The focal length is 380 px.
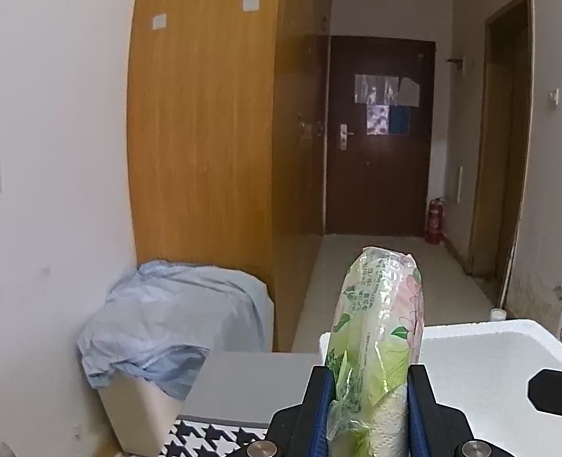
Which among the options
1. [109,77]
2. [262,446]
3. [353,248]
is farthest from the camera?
[353,248]

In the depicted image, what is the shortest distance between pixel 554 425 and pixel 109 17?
1.563 metres

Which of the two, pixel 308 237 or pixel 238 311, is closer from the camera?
pixel 238 311

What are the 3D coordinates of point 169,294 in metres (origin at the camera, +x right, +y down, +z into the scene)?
(-0.401, 0.219, 1.308)

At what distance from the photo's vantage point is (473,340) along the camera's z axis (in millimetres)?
248

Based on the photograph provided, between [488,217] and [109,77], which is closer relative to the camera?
[109,77]

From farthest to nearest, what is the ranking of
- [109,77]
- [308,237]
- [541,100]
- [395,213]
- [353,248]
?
[395,213], [353,248], [308,237], [541,100], [109,77]

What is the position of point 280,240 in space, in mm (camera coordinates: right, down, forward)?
(-3, 47, 1563)

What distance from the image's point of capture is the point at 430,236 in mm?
3578

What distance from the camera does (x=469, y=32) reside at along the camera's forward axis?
8.968 feet

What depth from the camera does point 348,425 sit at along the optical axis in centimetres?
9.1

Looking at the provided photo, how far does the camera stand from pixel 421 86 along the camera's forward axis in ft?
11.364

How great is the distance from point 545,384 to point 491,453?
0.277ft

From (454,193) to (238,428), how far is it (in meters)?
3.300

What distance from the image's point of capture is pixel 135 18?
129.2 cm

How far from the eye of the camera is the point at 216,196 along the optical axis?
1411 mm

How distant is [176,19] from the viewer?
1.271 m

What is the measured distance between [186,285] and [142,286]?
0.584 feet

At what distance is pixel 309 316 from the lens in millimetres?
2235

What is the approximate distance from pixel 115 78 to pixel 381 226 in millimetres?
3124

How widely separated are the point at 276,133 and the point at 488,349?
125.0 cm

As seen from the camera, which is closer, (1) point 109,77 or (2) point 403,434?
(2) point 403,434

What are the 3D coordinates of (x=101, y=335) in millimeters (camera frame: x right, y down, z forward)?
(-576, 306, 1077)
